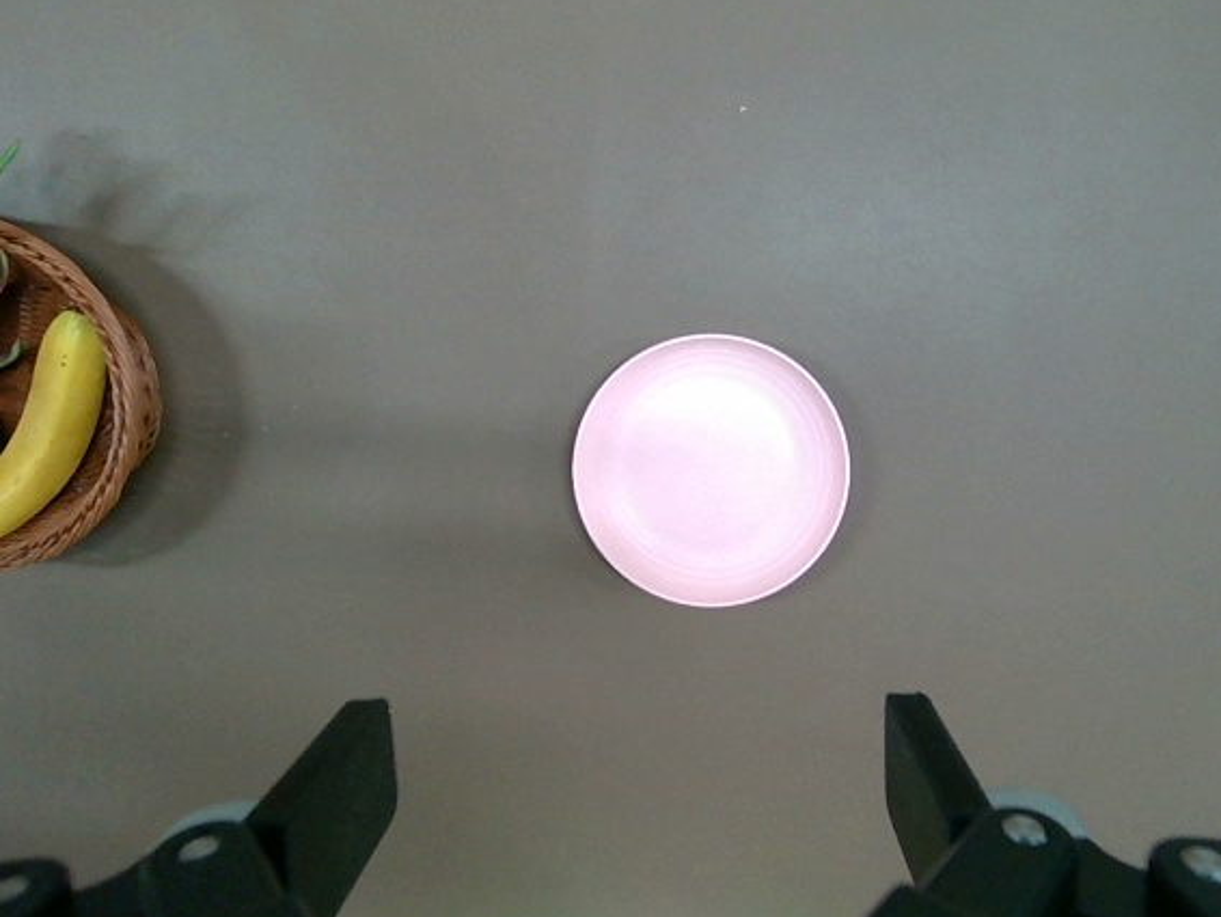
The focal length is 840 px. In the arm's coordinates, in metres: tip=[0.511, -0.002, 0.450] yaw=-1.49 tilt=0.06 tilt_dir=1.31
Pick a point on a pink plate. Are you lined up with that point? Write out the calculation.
Pink plate: at (712, 447)
Where the gripper would land: (708, 432)
Error right in the picture ~ 0.003 m
Error up in the picture ~ -0.011 m
Picture right, in the arm's axes = (cos(yaw), sin(yaw)) = (cos(-1.49), sin(-1.49)) = (0.081, -0.997)
Picture up, in the arm's axes = (-sin(yaw), cos(yaw)) = (0.997, 0.081)
Move = error right * picture right + error up * picture up = 0.003 * (0.081, -0.997) + (-0.011) * (0.997, 0.081) = (-0.011, -0.004) m
Target = tip + move = (0.511, -0.002) + (-0.011, -0.004) = (0.500, -0.006) m
Distance to move = sqrt((-0.011)**2 + (-0.004)**2) = 0.012 m
Lined up (within 0.02 m)? 0.012 < 0.02, so yes
